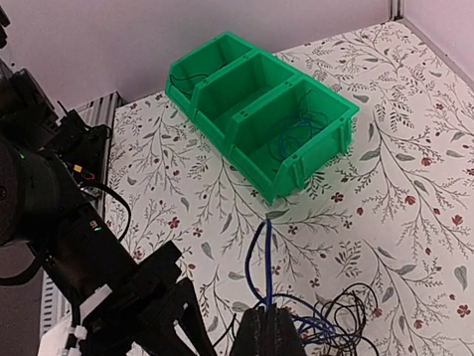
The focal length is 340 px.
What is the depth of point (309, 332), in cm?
36.2
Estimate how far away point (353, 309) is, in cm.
36.9
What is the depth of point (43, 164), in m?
0.160
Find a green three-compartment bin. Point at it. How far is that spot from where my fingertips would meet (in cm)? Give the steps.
Where the fingertips would meet: pixel (267, 321), depth ~ 9.3 cm
Green three-compartment bin: pixel (227, 81), depth ~ 59.9 cm
Forward = object depth - fingertip depth = 59.9 - 9.3 = 50.6 cm
Right of the fingertips ~ -6.5 cm
Down from the fingertips ~ -17.2 cm
Distance = sqrt(forward**2 + right**2 + down**2) = sqrt(50.6**2 + (-6.5)**2 + (-17.2)**2) = 53.8 cm
